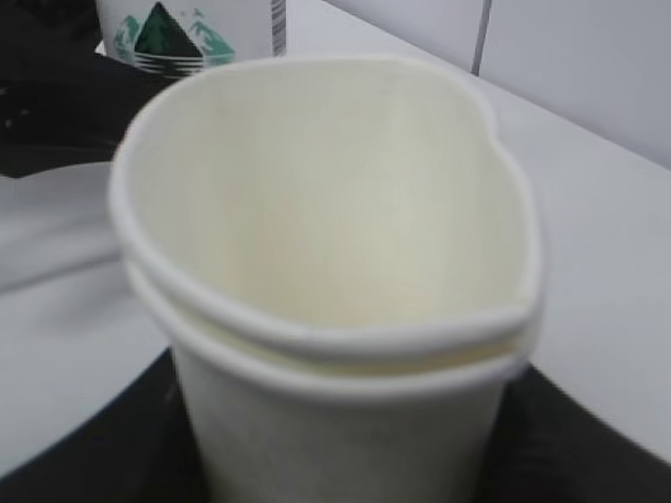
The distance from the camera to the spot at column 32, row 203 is 12.5 inches.
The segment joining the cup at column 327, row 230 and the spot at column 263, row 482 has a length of 2.1 inches.
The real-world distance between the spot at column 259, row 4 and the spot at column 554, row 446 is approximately 6.6 inches.
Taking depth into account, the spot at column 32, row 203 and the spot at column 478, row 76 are 13.1 inches apart.
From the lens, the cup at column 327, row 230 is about 4.9 inches away.
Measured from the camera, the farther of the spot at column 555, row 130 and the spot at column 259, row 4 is the spot at column 555, row 130.
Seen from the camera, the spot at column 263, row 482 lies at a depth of 3.3 inches.
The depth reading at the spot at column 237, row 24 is 7.7 inches.
